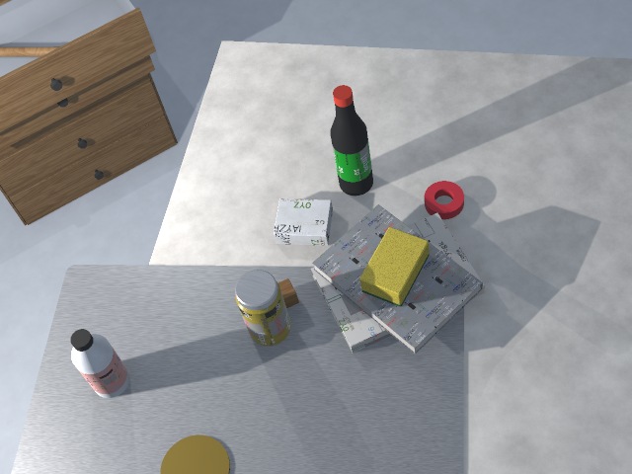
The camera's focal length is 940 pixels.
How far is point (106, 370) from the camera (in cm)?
139.3
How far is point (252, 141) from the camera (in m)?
1.711
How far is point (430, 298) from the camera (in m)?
1.432
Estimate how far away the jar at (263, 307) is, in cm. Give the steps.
Real size ≈ 6.6 cm
Opposite edges: (242, 315), (284, 301)
Size in the image = √((284 - 242)² + (315 - 301)²) = 44 px
Depth = focal length · real size / size in the image = 940 · 6.6 / 44 = 141.0 cm
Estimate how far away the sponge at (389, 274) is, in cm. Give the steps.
Real size ≈ 11.2 cm
Opposite edges: (377, 297), (411, 235)
Size in the image = √((411 - 377)² + (297 - 235)²) = 71 px
Depth = focal length · real size / size in the image = 940 · 11.2 / 71 = 148.3 cm
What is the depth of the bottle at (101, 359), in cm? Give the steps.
Real size ≈ 5.7 cm
Opposite edges: (82, 374), (114, 350)
Size in the image = √((114 - 82)² + (374 - 350)²) = 40 px
Depth = focal length · real size / size in the image = 940 · 5.7 / 40 = 133.9 cm
